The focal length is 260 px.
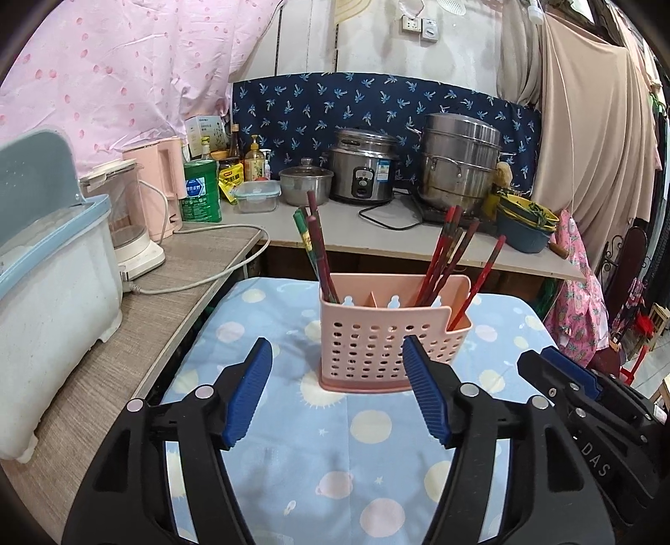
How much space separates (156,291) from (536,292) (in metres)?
1.119

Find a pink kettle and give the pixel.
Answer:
[163, 185]

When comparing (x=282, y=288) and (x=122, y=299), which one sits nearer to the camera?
(x=122, y=299)

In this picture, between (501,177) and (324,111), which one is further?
(324,111)

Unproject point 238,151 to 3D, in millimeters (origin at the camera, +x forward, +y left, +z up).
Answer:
(916, 398, 490)

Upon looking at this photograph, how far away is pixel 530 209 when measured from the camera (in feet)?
1.974

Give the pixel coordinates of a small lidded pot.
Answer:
[306, 185]

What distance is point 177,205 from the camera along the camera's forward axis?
0.561 metres

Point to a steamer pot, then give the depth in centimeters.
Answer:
[461, 164], 65.9 centimeters

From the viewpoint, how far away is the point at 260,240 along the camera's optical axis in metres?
0.618

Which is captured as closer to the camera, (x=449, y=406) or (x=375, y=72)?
(x=449, y=406)

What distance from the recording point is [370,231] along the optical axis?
694 millimetres

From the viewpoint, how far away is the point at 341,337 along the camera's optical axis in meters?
0.269

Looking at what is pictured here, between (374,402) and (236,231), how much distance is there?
0.486 metres

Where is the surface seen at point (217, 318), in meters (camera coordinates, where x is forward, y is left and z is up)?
(0.415, 0.208, -0.083)

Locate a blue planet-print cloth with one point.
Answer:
[335,440]

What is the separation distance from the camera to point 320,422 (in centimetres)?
27.4

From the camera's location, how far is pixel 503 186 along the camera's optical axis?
2.608ft

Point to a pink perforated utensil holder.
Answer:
[377,336]

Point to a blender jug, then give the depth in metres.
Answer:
[130,227], 0.450 metres

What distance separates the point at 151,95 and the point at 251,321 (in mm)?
714

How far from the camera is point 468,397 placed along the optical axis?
6.8 cm

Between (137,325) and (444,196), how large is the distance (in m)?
0.849
